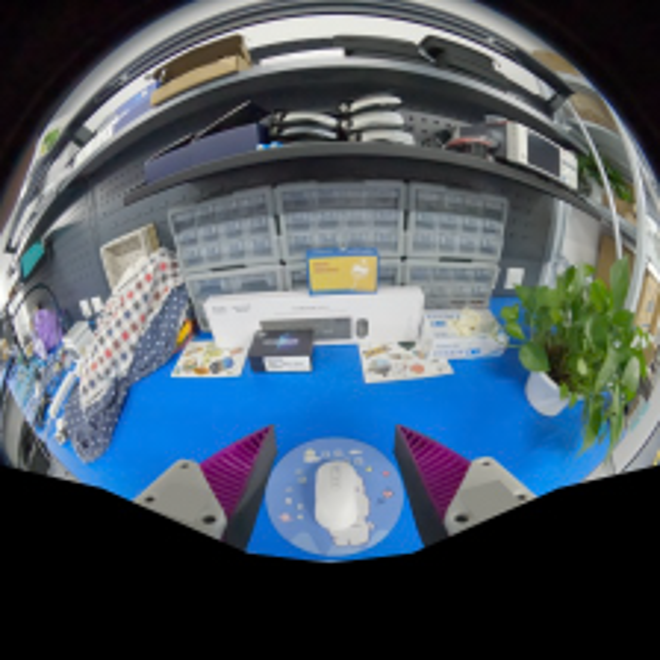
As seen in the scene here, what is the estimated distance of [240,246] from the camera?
0.568 meters

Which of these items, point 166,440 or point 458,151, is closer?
point 458,151

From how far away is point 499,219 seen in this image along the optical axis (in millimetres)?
504

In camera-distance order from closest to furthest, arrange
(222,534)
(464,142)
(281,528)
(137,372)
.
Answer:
(222,534)
(281,528)
(464,142)
(137,372)

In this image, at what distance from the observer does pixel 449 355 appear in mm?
566

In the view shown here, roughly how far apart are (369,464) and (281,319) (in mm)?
378

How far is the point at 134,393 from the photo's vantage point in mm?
515

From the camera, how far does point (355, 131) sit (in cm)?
39.5

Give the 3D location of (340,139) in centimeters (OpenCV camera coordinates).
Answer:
(1.9, -38.0, 41.5)

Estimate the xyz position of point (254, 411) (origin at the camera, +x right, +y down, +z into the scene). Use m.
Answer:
(-0.153, 0.165, 0.488)

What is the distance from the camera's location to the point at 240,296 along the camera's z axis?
23.78 inches

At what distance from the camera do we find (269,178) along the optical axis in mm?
605

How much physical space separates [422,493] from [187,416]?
20.85 inches

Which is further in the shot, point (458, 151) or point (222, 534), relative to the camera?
point (458, 151)

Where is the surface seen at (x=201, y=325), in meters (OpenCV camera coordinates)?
(-0.381, -0.011, 0.697)

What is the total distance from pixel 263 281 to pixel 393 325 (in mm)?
334

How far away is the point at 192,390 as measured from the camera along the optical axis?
0.532m

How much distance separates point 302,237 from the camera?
557 millimetres

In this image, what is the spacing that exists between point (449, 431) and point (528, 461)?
0.191m

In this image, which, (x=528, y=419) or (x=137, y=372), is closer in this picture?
(x=528, y=419)

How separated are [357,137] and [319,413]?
0.550 m

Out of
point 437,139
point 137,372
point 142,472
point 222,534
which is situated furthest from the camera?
point 137,372

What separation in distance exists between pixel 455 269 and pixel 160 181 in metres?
0.696
